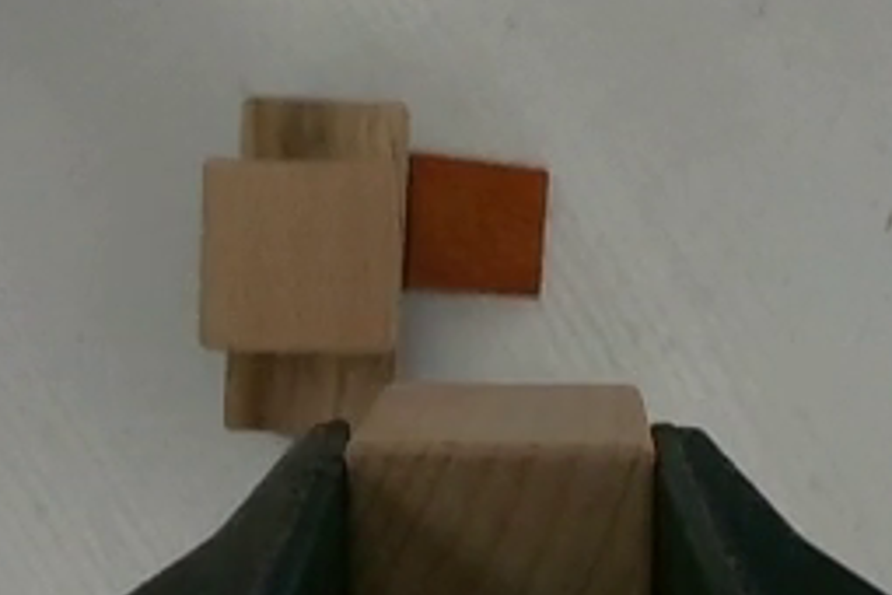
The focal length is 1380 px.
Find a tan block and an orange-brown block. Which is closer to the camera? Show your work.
Tan block: pixel (501, 495), depth ≈ 12.8 cm
Orange-brown block: pixel (470, 211), depth ≈ 30.0 cm
Comparison: 12.8 < 30.0
Closer to the camera: tan block
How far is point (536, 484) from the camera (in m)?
0.127
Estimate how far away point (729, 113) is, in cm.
32.1
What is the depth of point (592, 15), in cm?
32.0
